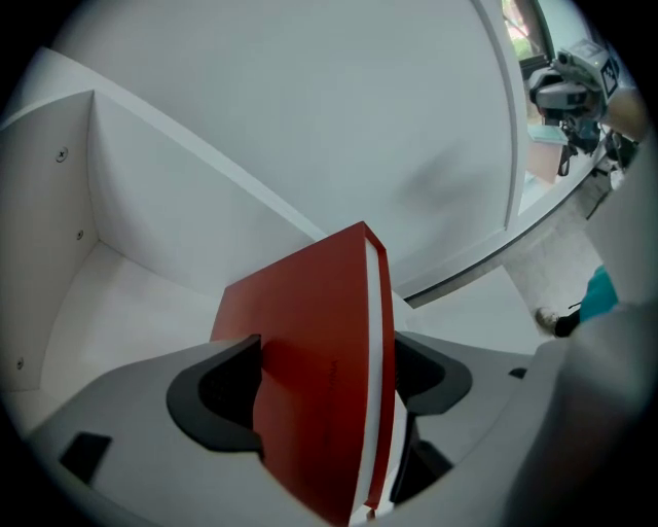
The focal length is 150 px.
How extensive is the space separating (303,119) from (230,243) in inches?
14.71

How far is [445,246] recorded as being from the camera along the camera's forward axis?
2.542 feet

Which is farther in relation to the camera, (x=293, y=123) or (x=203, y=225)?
(x=293, y=123)

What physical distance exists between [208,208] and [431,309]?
65.7 cm

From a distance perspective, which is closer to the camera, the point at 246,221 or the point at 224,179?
the point at 224,179

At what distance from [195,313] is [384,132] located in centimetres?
61.5

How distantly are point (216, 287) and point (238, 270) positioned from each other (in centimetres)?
7.5

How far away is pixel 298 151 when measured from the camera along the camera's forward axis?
37.3 cm

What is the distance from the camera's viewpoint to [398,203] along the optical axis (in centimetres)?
54.0

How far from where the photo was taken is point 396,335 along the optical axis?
0.091 m

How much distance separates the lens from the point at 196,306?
0.225 metres

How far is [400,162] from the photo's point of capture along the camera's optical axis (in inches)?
16.48

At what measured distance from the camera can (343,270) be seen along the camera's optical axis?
0.087 meters

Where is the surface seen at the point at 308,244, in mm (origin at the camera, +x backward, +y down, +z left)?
(-180, -20, 23)

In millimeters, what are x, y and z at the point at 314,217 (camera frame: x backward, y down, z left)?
(-553, -160, 53)

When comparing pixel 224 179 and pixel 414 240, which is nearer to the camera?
pixel 224 179

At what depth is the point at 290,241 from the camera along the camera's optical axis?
0.566ft

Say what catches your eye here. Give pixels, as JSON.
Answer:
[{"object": "red book", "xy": [308, 330]}]
